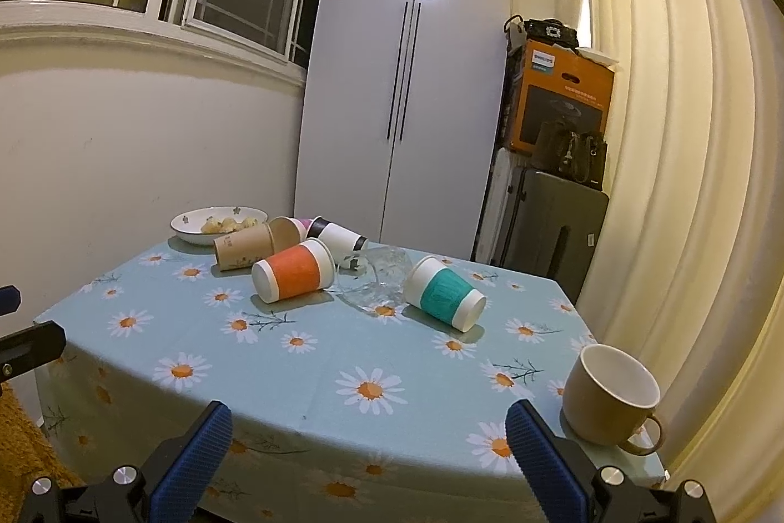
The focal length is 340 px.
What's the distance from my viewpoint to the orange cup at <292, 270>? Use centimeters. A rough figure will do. 42 cm
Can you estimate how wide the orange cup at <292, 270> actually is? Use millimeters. 62 mm
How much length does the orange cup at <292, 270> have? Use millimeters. 106 mm
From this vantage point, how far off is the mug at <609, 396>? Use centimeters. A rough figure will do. 23 cm
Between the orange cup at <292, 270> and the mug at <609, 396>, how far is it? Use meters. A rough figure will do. 0.37 m
